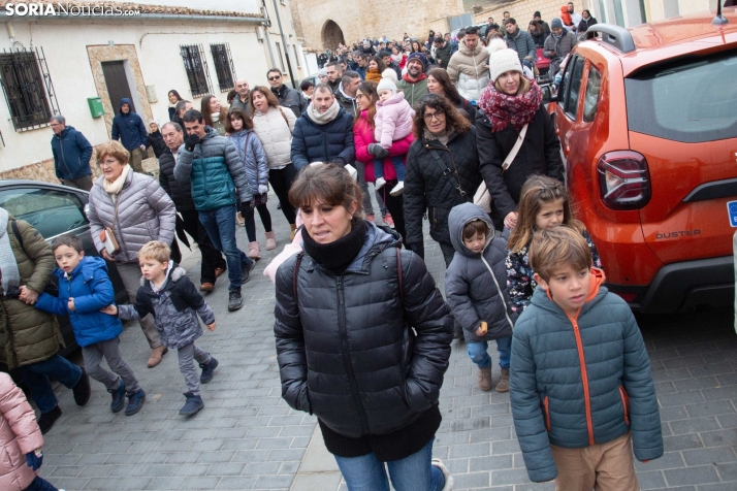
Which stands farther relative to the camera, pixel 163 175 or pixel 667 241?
pixel 163 175

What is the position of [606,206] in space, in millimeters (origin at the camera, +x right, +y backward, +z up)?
(1347, -4035, 219)

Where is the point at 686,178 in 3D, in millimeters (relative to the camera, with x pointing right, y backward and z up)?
(1706, -3820, 357)

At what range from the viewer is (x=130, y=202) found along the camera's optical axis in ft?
20.1

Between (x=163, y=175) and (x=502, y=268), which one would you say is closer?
(x=502, y=268)

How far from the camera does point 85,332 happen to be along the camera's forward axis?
5.31 m

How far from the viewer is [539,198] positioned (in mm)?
3697

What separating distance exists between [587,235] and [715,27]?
172cm

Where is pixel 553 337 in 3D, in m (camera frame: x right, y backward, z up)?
(0.72, -2.79, -0.36)

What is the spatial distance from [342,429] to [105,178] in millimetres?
4084

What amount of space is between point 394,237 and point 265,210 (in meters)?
6.07

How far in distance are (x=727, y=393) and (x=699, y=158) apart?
1.35 meters

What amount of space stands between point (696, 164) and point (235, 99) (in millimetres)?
8375

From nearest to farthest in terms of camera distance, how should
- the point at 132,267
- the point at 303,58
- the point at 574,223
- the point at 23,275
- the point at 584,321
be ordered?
the point at 584,321 → the point at 574,223 → the point at 23,275 → the point at 132,267 → the point at 303,58

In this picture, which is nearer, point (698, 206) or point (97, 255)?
point (698, 206)

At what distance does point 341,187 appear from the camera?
2828mm

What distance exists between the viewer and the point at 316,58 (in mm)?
38562

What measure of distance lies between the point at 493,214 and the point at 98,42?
519 inches

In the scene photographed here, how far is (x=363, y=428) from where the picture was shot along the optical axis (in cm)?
287

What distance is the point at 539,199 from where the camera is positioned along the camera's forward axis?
3.70 m

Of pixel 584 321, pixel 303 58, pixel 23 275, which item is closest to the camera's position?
pixel 584 321

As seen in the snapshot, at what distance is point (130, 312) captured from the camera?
5.41 metres

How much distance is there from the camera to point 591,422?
2818 millimetres
